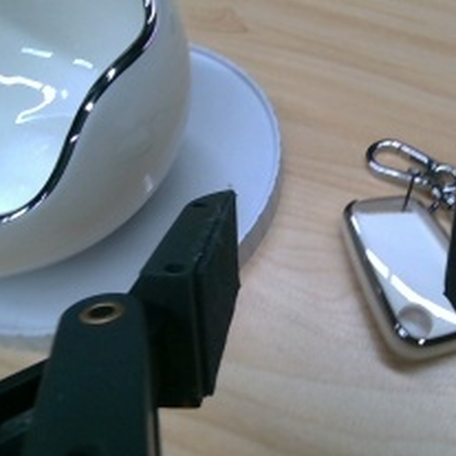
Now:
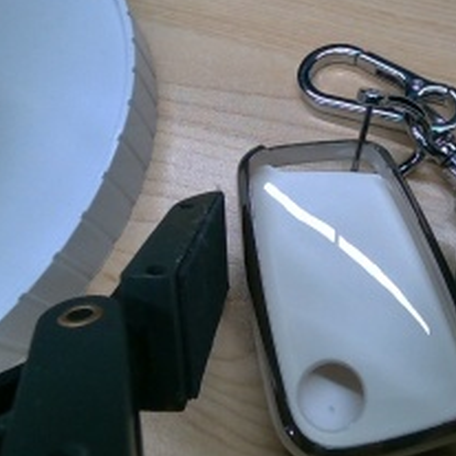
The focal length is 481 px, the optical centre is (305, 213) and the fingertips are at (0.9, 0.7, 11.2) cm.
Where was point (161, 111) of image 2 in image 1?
[287, 169]
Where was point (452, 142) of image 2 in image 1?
[453, 197]
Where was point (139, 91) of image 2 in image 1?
[281, 156]
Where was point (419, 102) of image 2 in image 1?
[436, 174]
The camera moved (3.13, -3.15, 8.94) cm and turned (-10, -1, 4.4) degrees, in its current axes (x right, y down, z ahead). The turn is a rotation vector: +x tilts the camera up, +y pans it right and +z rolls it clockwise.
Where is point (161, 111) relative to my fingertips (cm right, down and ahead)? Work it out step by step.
Same point in image 1: (287, 169)
Lens distortion: small
Corrected for the turn = (287, 169) rotated by (10, 1, -4.4) degrees = (288, 83)
Disparity in x = 288 - 161 = 127 px
Pixels from centre = 288 - 305 = -17 px
Depth = (focal length · move right - pixels from centre · move ahead) / disparity = (481 · 3.13 - (-17) · 8.94) / 127 = (1505.53 - (-151.98)) / 127 = 1657.51 / 127 = 13.1 cm
Right of the camera = (x - centre x) · depth / focal length = (161 - 305) · 13.1 / 481 = -3.9 cm
Down from the camera = (y - centre y) · depth / focal length = (111 - 213) · 13.1 / 481 = -2.8 cm
Offset = (right, down, depth) - fingertips = (-3.9, -2.8, 13.1) - (0.9, 0.7, 11.2) = (-4.8, -3.5, 1.9) cm
Would the fingertips close on that exact spot? no
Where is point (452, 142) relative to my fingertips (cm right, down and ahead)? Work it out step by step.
Same point in image 1: (453, 197)
Lens distortion: small
Corrected for the turn = (453, 197) rotated by (10, 1, -4.4) degrees = (461, 99)
Disparity in y = 99 - 142 = -43 px
Pixels from centre = 99 - 213 = -114 px
Depth = (focal length · move down - pixels from centre · move ahead) / disparity = (481 · (-3.15) - (-114) · 8.94) / (-43) = (-1515.15 - (-1019.16)) / (-43) = -495.99 / (-43) = 11.5 cm
Right of the camera = (x - centre x) · depth / focal length = (452 - 305) · 11.5 / 481 = 3.5 cm
Down from the camera = (y - centre y) · depth / focal length = (142 - 213) · 11.5 / 481 = -1.7 cm
Offset = (right, down, depth) - fingertips = (3.5, -1.7, 11.5) - (0.9, 0.7, 11.2) = (2.6, -2.4, 0.3) cm
Would the fingertips close on that exact spot? no
